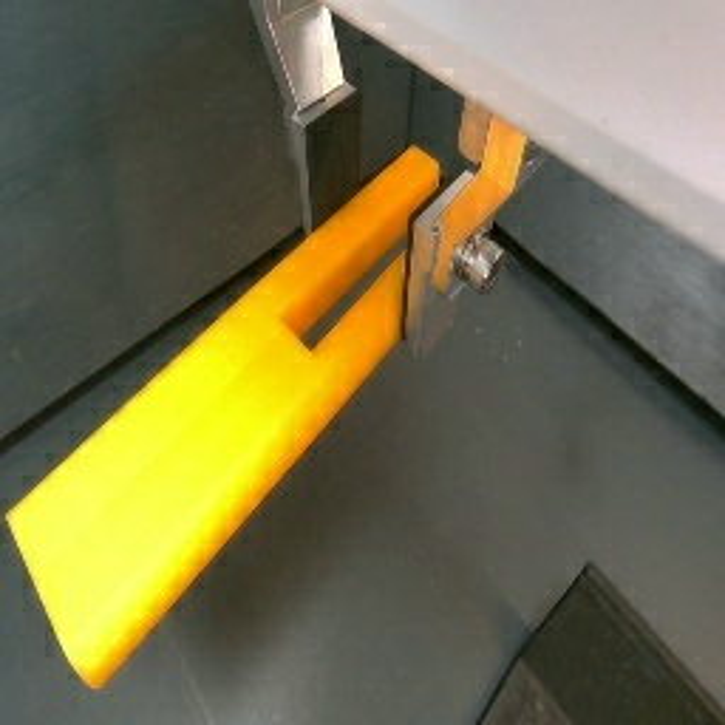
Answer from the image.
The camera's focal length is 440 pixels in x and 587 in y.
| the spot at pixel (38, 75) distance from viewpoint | 8.0 inches. |
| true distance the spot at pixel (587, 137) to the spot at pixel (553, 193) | 9.1 inches. |
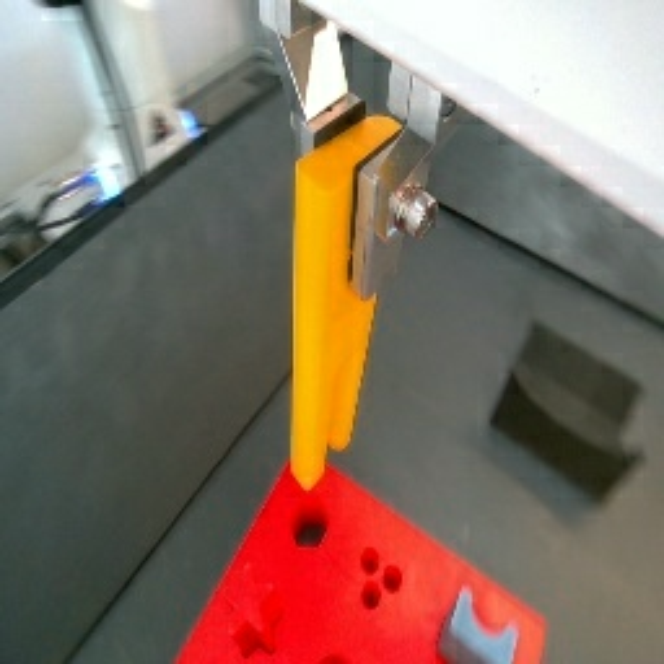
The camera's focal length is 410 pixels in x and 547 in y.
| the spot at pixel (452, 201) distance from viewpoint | 24.4 inches. |
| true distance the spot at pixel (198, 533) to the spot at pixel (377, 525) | 7.1 inches. |
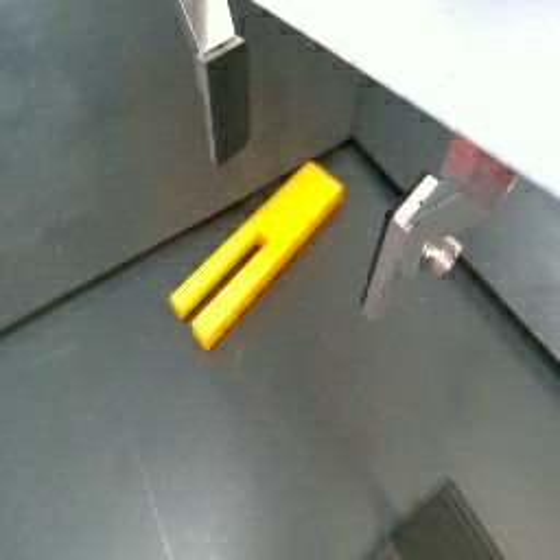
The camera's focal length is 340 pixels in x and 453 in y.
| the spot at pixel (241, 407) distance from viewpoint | 8.5 inches. |
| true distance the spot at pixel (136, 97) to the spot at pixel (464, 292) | 10.5 inches. |
